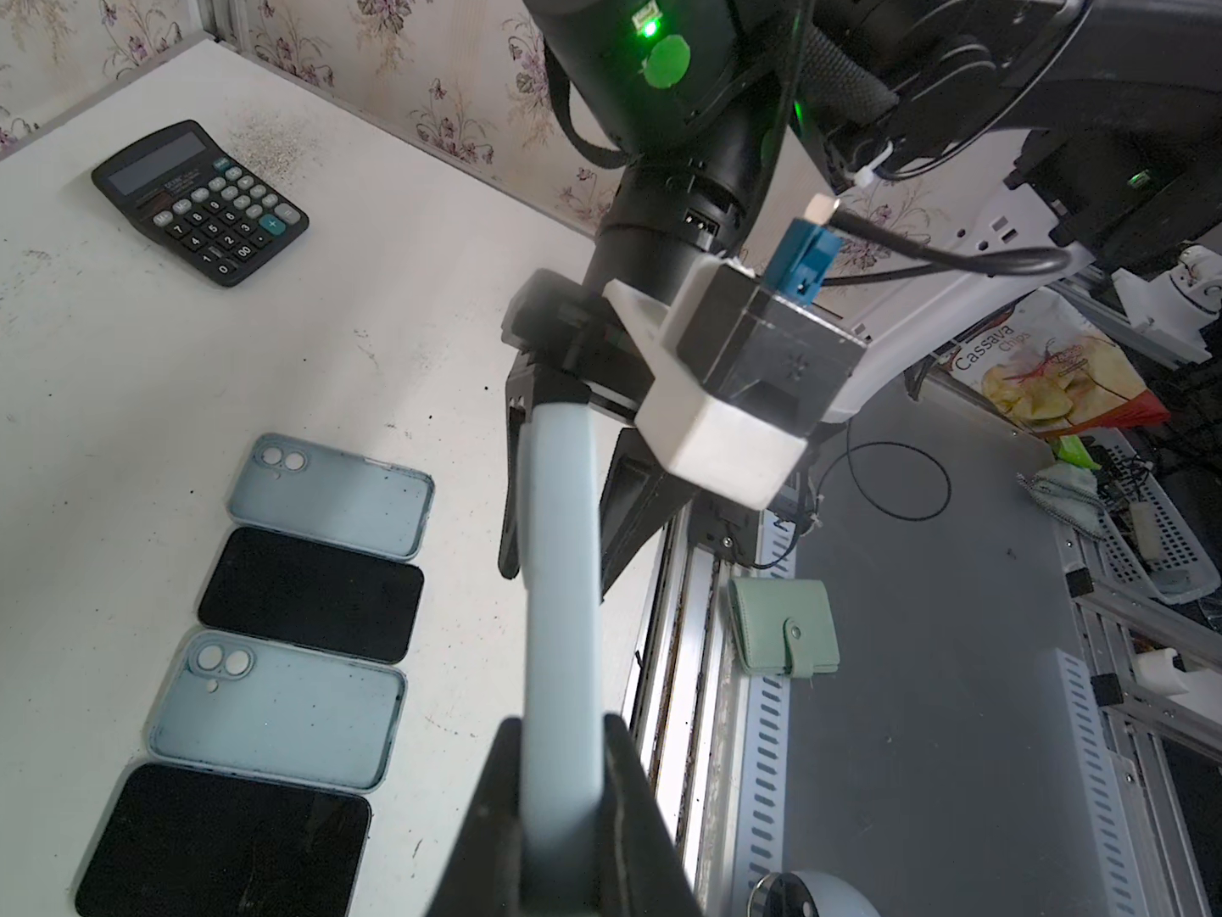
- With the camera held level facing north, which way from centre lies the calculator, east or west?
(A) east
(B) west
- (B) west
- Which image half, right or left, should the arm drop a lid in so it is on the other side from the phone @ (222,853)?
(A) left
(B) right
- (B) right
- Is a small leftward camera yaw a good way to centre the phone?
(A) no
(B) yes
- (B) yes
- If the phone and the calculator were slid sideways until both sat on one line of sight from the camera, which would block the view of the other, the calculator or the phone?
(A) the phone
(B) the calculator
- (A) the phone
